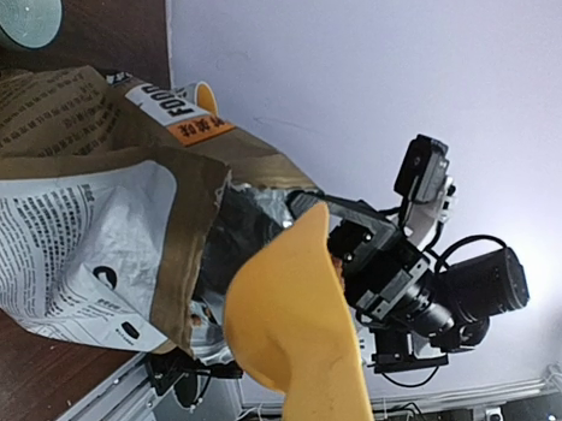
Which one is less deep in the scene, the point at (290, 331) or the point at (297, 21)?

The point at (290, 331).

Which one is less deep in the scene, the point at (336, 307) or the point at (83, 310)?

The point at (336, 307).

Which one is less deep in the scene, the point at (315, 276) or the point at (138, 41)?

The point at (315, 276).

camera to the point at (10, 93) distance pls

24.8 centimeters.

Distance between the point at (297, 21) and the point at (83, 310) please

72.2 centimeters.

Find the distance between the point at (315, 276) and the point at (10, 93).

26.7 centimeters.

